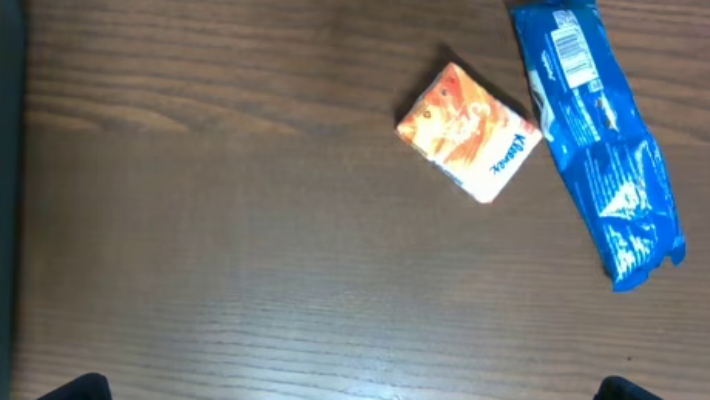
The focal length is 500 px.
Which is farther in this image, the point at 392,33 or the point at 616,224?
the point at 392,33

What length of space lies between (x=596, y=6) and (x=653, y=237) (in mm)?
144

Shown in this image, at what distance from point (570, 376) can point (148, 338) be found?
285mm

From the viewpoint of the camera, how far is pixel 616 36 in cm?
33.7

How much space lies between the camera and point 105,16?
1.109 feet

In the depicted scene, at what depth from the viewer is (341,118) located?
0.34 m

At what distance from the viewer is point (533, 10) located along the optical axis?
31.6 cm

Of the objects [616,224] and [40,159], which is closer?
[616,224]

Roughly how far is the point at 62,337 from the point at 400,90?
0.28 metres

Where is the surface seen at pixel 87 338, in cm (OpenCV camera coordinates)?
(-18.3, 9.5, 33.3)

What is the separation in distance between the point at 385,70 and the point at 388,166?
0.06m

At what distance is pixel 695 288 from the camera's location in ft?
1.09

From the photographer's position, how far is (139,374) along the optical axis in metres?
0.33

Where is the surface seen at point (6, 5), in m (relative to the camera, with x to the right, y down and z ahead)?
(-0.214, -0.120, 0.309)

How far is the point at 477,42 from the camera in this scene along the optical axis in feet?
1.10

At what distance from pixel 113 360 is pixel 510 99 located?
31.9 cm

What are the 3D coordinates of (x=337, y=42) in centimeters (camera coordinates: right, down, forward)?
(-1.2, -10.4, 33.7)

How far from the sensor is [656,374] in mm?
330

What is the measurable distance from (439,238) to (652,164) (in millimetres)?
133

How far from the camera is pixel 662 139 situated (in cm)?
33.5

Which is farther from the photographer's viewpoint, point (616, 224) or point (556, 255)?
point (556, 255)
